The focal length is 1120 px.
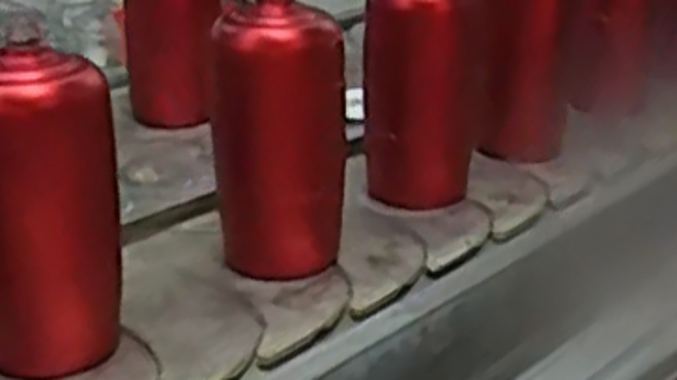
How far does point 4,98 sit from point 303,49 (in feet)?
0.580

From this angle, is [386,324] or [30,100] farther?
[386,324]

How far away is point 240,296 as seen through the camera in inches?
27.16

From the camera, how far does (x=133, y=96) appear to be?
973 mm

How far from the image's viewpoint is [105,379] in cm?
60.0

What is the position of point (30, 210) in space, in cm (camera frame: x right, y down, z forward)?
(-15.6, 1.0, 57.1)

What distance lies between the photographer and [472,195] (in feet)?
2.771

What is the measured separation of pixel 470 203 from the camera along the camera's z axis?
0.819 m

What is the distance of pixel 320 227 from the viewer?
70.7 centimetres

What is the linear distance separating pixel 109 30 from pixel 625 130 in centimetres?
49.7

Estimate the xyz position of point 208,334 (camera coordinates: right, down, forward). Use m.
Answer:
(-0.075, 0.083, 0.654)

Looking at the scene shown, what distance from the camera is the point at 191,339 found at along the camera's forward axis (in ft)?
2.129

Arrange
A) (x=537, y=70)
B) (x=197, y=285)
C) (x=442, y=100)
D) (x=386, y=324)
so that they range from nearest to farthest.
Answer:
(x=386, y=324) → (x=197, y=285) → (x=442, y=100) → (x=537, y=70)

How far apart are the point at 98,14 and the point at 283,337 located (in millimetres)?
545

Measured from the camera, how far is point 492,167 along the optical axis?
888mm

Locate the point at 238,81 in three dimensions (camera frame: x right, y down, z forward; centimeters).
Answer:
(-6.0, -6.5, 66.6)

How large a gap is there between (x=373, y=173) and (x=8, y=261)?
310 millimetres

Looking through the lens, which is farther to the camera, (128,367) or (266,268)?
(266,268)

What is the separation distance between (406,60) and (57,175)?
29.1cm

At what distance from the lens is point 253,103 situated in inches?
26.33

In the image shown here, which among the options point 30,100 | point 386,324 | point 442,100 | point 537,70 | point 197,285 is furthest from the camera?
point 537,70

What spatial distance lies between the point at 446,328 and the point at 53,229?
9.28 inches

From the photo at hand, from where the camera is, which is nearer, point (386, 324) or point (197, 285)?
point (386, 324)
